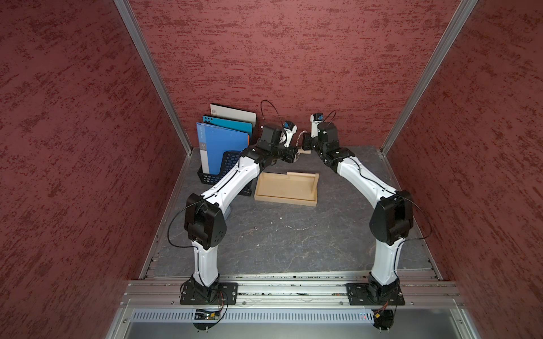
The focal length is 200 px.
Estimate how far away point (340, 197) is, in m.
1.024
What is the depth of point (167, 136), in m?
1.041
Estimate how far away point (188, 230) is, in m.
0.528
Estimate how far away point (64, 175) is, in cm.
53.5
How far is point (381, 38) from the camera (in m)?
0.802
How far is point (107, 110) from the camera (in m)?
0.670
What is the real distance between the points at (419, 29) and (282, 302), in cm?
114.6
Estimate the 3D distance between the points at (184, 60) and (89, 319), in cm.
96.4
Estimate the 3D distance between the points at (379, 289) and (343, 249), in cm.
22.2
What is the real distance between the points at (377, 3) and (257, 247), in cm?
102.3
